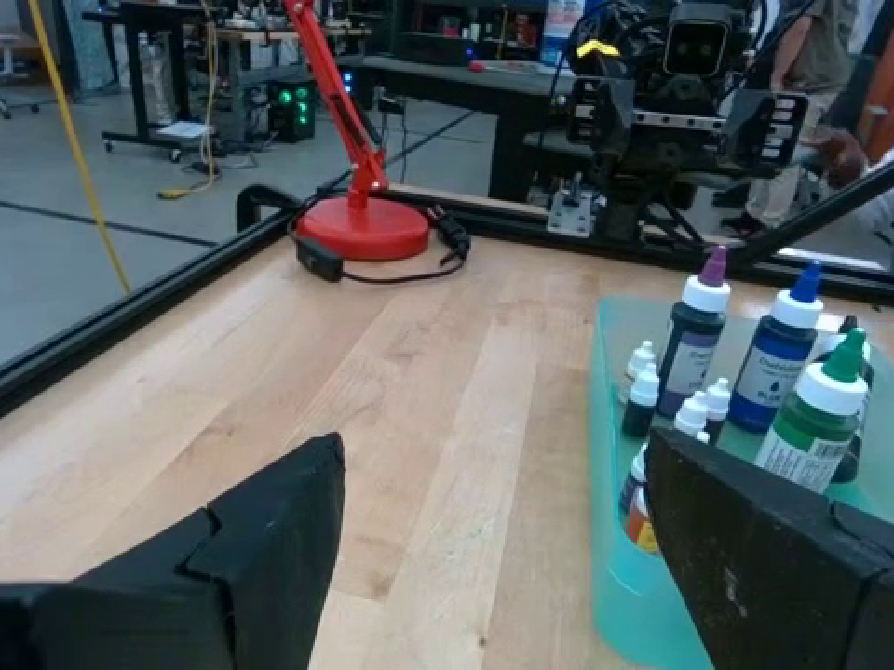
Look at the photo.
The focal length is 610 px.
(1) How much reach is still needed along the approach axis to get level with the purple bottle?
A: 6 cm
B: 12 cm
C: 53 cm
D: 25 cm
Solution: D
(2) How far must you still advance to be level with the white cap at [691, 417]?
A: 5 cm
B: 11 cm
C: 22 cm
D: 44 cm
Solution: C
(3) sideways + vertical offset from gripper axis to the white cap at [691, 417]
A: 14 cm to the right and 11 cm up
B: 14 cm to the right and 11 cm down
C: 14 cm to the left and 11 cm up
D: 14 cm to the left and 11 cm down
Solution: B
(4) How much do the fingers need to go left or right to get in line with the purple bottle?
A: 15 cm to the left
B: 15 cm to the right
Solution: B
